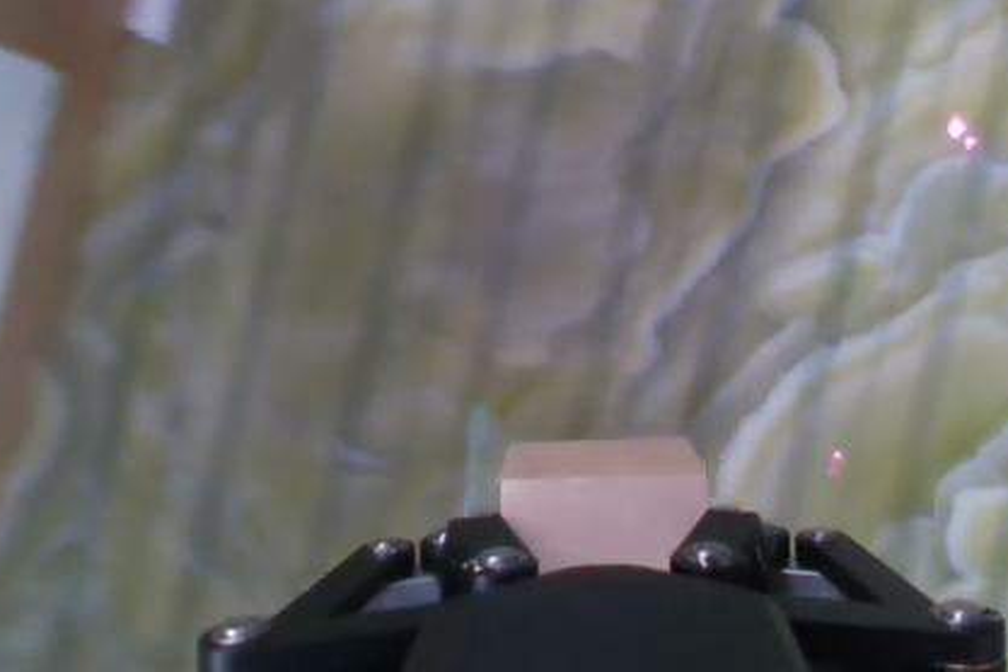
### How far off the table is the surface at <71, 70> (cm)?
It's 3.2 centimeters up.

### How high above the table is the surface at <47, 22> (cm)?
Its height is 5.2 centimeters.

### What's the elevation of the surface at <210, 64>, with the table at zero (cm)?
Its height is 0.0 centimeters.

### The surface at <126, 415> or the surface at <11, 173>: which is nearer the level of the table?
It's the surface at <126, 415>.

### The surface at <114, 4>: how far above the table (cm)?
It's 1.7 centimeters up.

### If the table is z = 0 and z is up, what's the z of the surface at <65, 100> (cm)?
It's 3.0 centimeters up.

